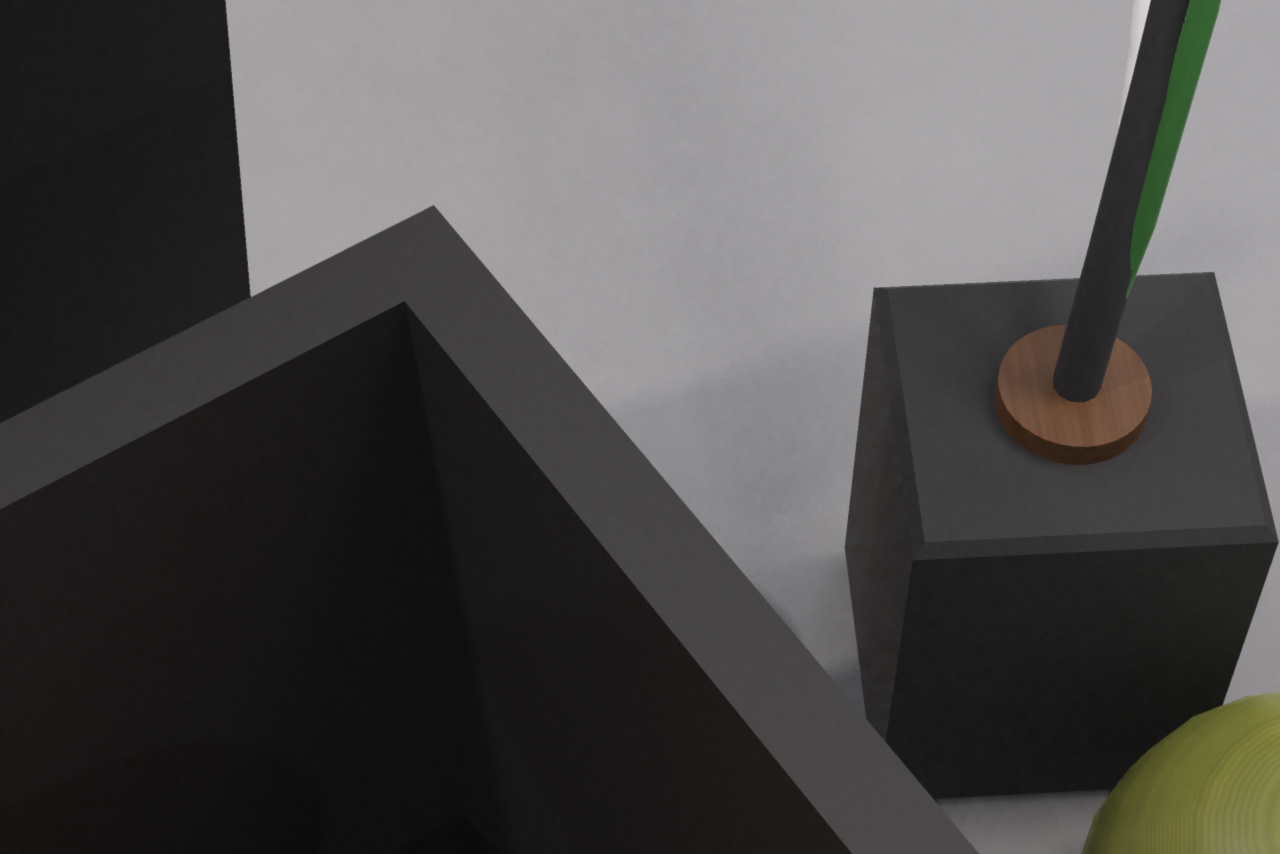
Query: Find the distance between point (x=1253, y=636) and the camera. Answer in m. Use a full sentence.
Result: Relative to the camera, point (x=1253, y=636) sits at a depth of 0.515 m.
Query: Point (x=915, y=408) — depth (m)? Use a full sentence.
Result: The z-distance from the camera to point (x=915, y=408) is 0.443 m.
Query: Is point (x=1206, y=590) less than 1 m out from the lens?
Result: Yes
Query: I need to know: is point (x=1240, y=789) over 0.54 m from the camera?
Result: No
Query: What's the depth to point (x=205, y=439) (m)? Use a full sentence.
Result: The distance from the camera to point (x=205, y=439) is 0.341 m.
